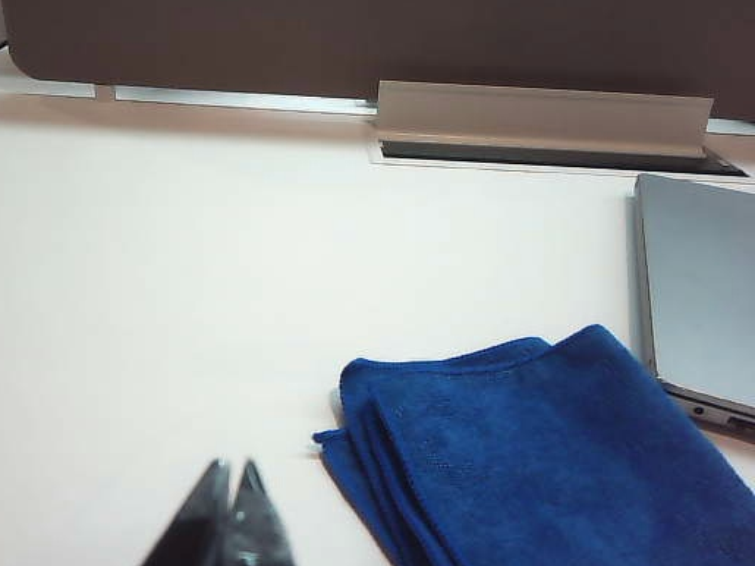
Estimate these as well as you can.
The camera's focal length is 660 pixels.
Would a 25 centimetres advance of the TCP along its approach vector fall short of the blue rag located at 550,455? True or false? False.
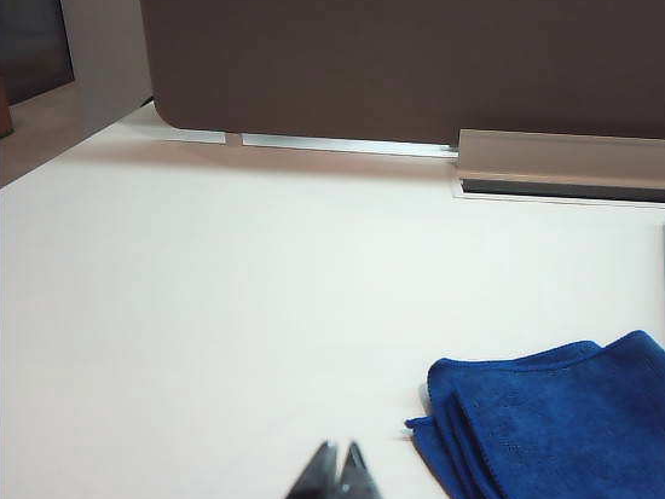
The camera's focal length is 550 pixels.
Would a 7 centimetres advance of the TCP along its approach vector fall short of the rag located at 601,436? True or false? True.
